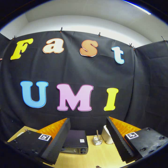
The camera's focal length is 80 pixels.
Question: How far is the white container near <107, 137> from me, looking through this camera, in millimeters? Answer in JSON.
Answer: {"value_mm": 464}

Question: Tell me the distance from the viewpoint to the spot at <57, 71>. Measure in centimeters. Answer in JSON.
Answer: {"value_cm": 75.3}

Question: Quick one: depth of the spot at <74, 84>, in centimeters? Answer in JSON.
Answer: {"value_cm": 78.0}

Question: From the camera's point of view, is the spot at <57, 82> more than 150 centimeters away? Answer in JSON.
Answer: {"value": false}

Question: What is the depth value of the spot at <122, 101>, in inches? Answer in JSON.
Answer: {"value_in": 35.1}

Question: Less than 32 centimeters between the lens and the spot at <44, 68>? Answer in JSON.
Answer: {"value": false}

